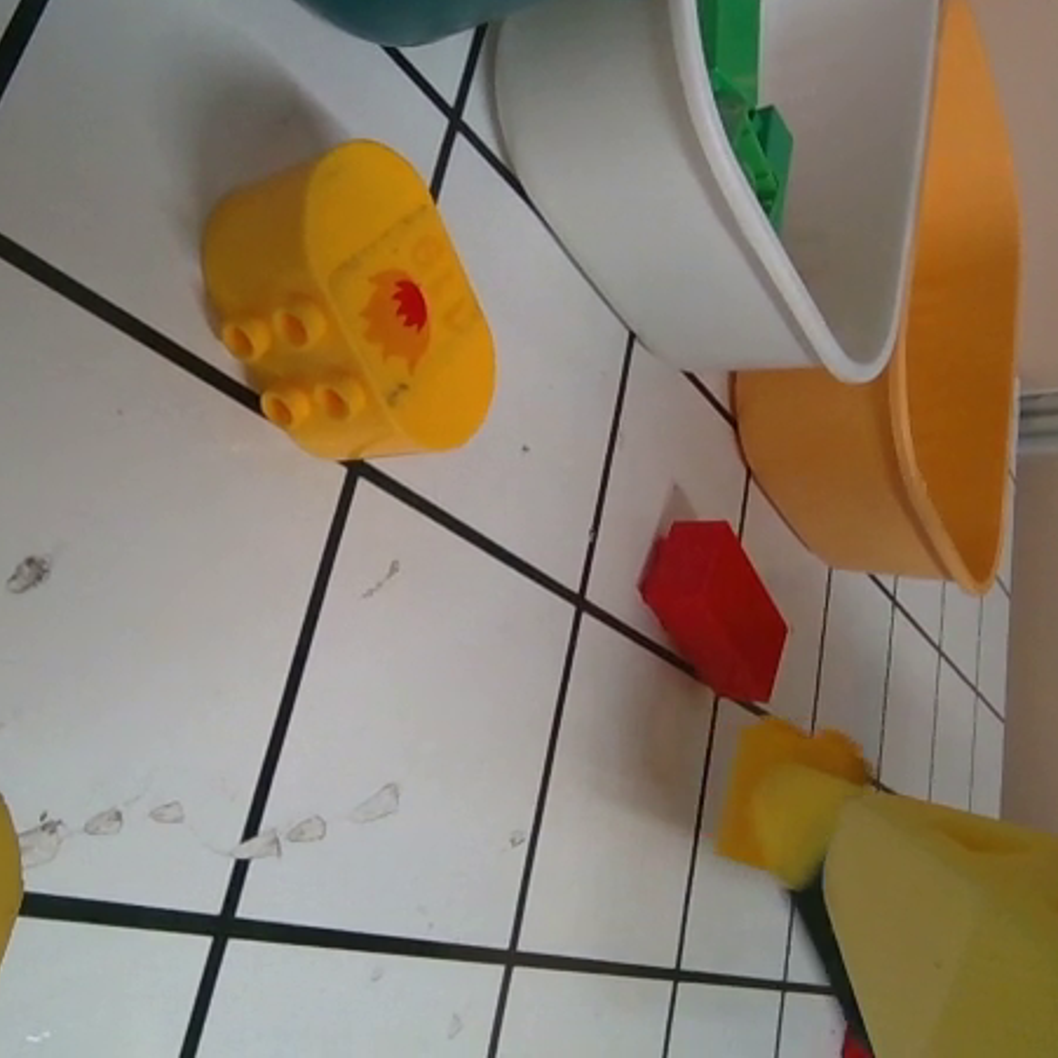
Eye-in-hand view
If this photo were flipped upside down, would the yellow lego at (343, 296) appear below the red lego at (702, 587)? Yes
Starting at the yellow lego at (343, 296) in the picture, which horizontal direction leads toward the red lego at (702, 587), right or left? Right
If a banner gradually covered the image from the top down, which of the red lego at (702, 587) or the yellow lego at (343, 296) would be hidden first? The yellow lego
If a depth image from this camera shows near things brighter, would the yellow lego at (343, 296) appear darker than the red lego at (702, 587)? No
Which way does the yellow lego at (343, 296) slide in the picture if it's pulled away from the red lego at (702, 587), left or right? Left
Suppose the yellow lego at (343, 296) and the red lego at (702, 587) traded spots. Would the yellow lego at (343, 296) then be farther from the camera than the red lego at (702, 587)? Yes
